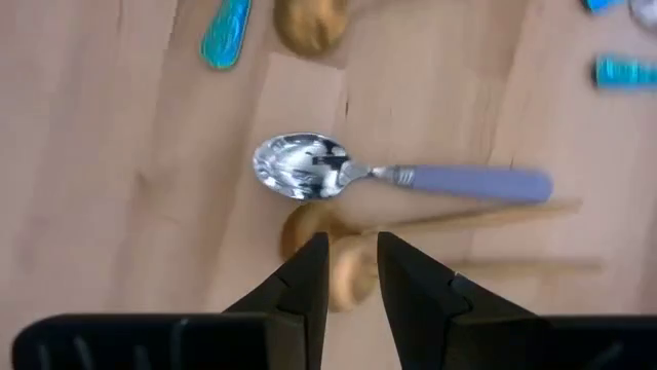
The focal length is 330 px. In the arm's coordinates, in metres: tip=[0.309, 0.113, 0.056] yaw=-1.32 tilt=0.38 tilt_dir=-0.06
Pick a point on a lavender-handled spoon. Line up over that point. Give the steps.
Lavender-handled spoon: at (412, 177)
Where the gripper would land: (332, 223)
Error right in the picture ≈ 0.042 m
Error up in the picture ≈ 0.024 m
Picture right, in the arm's axes = (cos(yaw), sin(yaw)) = (cos(-1.32), sin(-1.32)) = (0.248, -0.969)
Picture up, in the arm's axes = (-sin(yaw), cos(yaw)) = (0.969, 0.248)
Move = error right * picture right + error up * picture up = 0.042 * (0.248, -0.969) + 0.024 * (0.969, 0.248) = (0.034, -0.035) m
New position = tip + move = (0.309, 0.113) + (0.034, -0.035) = (0.343, 0.078) m
Length of the move = sqrt(0.034^2 + (-0.035)^2) = 0.049 m
Lined up to begin with (within 0.02 m)? 0.049 >= 0.02, so no
